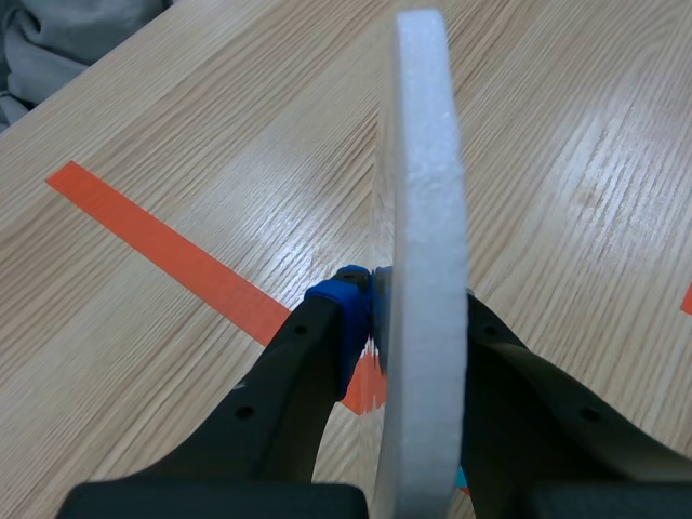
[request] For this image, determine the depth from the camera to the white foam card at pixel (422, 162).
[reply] 6.6 cm
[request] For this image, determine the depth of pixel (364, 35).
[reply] 29.3 cm
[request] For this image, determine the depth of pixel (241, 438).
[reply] 6.4 cm
